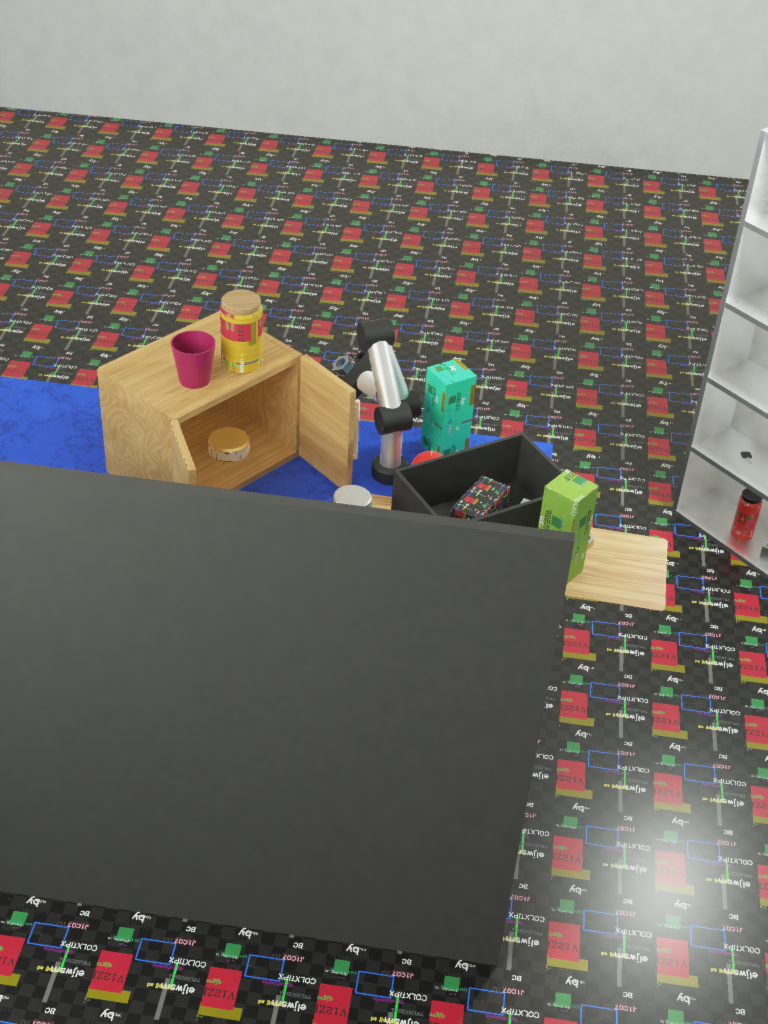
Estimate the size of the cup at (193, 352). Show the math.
True size ≈ 11.3 cm
Opposite edges: (193, 330), (193, 388)
Size in pixels = 388 - 330 = 58 px
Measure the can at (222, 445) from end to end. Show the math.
True size ≈ 8.4 cm
Opposite edges: (208, 445), (249, 445)
Size in pixels = 249 - 208 = 41 px
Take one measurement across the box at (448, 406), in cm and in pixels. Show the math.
True size ≈ 10.2 cm
Opposite edges: (424, 404), (472, 408)
Size in pixels = sqrt((472 - 424)^2 + (408 - 404)^2) = 48 px
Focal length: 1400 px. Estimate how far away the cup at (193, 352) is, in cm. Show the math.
Depth = focal length * true size / size in pixels = 1400 * 11.3 / 58 = 272.8 cm
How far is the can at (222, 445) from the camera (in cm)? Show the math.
Depth = focal length * true size / size in pixels = 1400 * 8.4 / 41 = 286.8 cm
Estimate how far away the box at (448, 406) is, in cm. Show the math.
Depth = focal length * true size / size in pixels = 1400 * 10.2 / 48 = 297.5 cm
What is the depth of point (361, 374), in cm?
295.7
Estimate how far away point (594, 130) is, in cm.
549.4
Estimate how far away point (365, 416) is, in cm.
416.5
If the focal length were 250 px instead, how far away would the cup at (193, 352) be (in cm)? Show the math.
Depth = focal length * true size / size in pixels = 250 * 11.3 / 58 = 48.7 cm
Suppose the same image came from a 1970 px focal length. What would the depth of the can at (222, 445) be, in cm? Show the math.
Depth = focal length * true size / size in pixels = 1970 * 8.4 / 41 = 403.6 cm
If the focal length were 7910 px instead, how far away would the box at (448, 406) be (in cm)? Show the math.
Depth = focal length * true size / size in pixels = 7910 * 10.2 / 48 = 1680.9 cm
